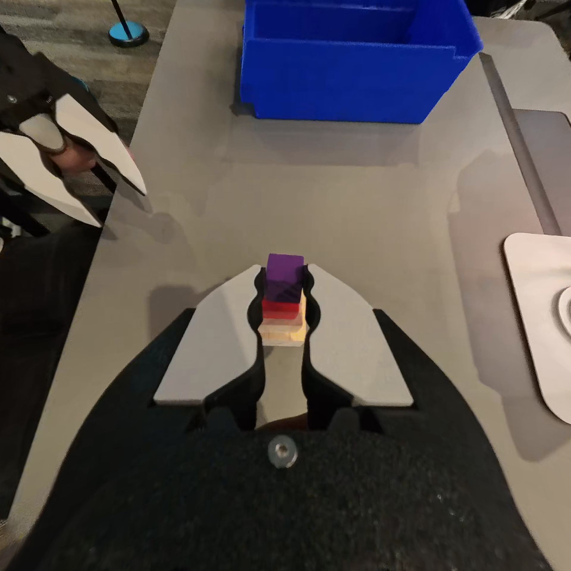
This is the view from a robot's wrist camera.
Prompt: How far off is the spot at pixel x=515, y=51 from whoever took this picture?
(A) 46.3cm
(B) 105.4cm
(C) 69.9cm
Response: A

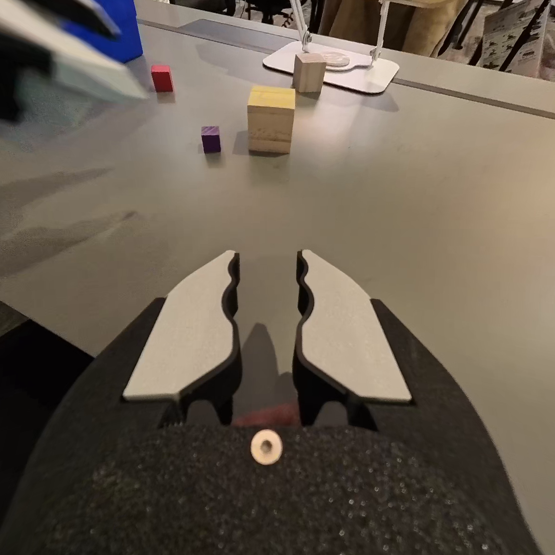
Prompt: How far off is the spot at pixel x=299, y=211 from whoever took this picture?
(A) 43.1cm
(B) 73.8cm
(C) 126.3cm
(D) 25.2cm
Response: D

